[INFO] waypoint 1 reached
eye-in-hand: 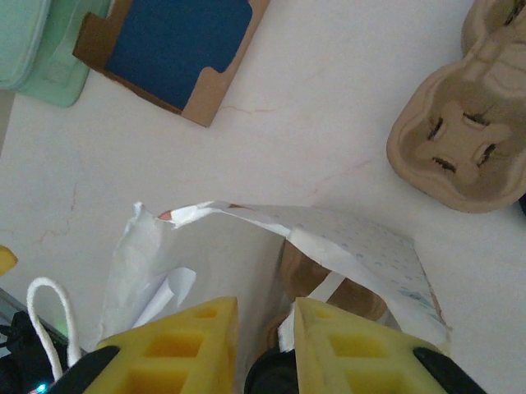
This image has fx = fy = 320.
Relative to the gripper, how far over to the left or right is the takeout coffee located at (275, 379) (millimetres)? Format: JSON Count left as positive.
{"left_mm": -9}
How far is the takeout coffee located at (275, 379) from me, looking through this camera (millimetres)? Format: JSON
{"answer_mm": 264}
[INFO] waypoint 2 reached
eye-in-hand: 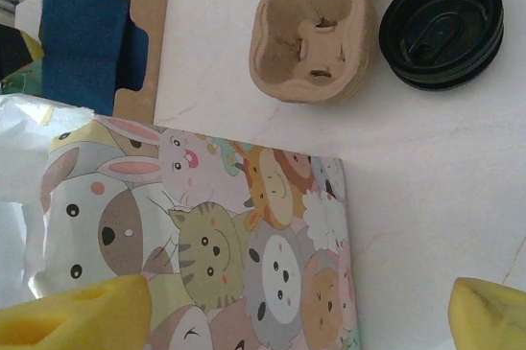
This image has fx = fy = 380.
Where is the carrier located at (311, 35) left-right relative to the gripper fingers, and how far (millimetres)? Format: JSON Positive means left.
{"left_mm": -11}
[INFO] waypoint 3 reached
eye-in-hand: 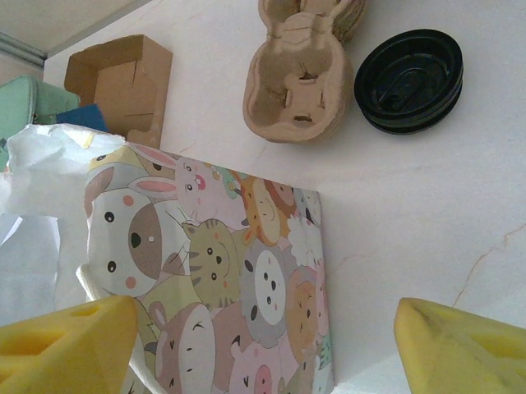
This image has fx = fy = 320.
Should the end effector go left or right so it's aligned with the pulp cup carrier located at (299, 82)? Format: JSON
{"answer": "right"}
